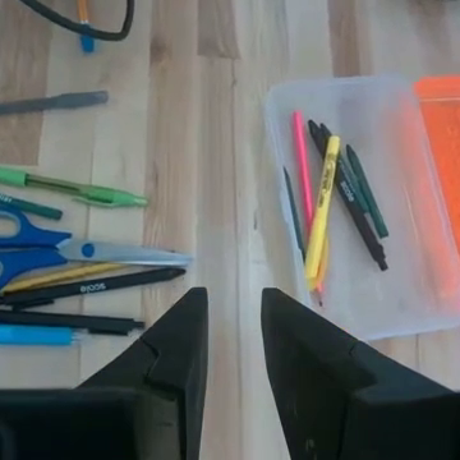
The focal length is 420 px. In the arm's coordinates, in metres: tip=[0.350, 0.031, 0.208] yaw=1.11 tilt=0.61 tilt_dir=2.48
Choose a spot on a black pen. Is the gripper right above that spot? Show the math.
Black pen: at (31, 298)
Spot straight below the gripper: (169, 322)
Error right in the image ≈ -0.103 m
Error up in the image ≈ 0.017 m
Image right, in the arm's axes = (cos(yaw), sin(yaw)) = (cos(1.11), sin(1.11)) = (0.445, 0.896)
Image up, in the arm's axes = (-sin(yaw), cos(yaw)) = (-0.896, 0.445)
Move = error right · image right + error up · image up = -0.103 · (0.445, 0.896) + 0.017 · (-0.896, 0.445) = (-0.061, -0.085) m
Goal = tip + move = (0.350, 0.031) + (-0.061, -0.085) = (0.289, -0.054) m
Distance to move = √((-0.061)² + (-0.085)²) = 0.105 m
Lined up (within 0.02 m)? 0.105 ≥ 0.02, so no
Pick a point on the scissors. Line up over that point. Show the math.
Scissors: at (47, 248)
Spot straight below the gripper: (169, 322)
Error right in the image ≈ -0.094 m
Error up in the image ≈ 0.055 m
Image right, in the arm's axes = (cos(yaw), sin(yaw)) = (cos(1.11), sin(1.11)) = (0.445, 0.896)
Image up, in the arm's axes = (-sin(yaw), cos(yaw)) = (-0.896, 0.445)
Move = error right · image right + error up · image up = -0.094 · (0.445, 0.896) + 0.055 · (-0.896, 0.445) = (-0.091, -0.060) m
Goal = tip + move = (0.350, 0.031) + (-0.091, -0.060) = (0.259, -0.029) m
Distance to move = √((-0.091)² + (-0.060)²) = 0.109 m
Lined up already (within 0.02 m)? 0.109 ≥ 0.02, so no
